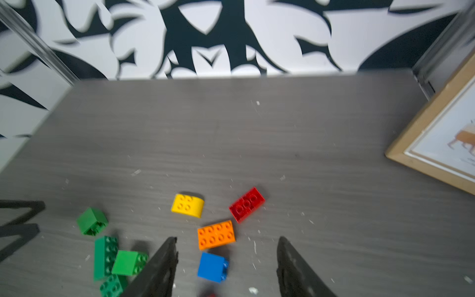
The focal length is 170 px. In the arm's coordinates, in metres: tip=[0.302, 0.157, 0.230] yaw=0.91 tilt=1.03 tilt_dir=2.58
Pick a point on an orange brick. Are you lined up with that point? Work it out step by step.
Orange brick: pixel (216, 235)
Spot straight below the gripper: (251, 256)
Offset right in the image ≈ -0.057 m
Offset up in the image ≈ 0.028 m
Image right, in the arm's axes = (cos(yaw), sin(yaw)) = (cos(0.91), sin(0.91)) = (0.614, 0.790)
Image up, in the arm's axes = (-sin(yaw), cos(yaw)) = (-0.790, 0.614)
Move = offset right * image right + offset up * image up = -0.057 * (0.614, 0.790) + 0.028 * (-0.790, 0.614) = (-0.057, -0.028) m
Goal = tip + move = (0.302, 0.157) + (-0.057, -0.028) = (0.245, 0.129) m
Distance to move = sqrt((-0.057)^2 + (-0.028)^2) = 0.064 m
Lined up (within 0.02 m)? 0.064 >= 0.02, so no
